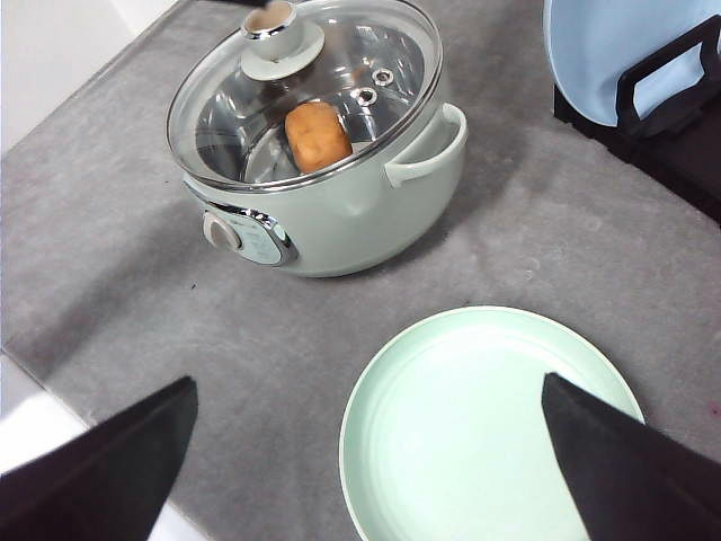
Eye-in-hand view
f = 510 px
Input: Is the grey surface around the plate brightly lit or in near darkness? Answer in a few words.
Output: Fairly brightly lit
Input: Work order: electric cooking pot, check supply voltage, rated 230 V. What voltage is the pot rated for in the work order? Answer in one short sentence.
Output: The pot is rated for 230 V.
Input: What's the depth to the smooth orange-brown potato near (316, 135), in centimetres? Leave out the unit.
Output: 44.6
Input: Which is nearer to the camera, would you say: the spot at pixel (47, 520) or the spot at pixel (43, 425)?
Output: spot at pixel (47, 520)
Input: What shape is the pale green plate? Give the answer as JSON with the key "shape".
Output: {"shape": "round"}
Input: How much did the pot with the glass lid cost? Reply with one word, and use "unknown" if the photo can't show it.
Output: Unknown
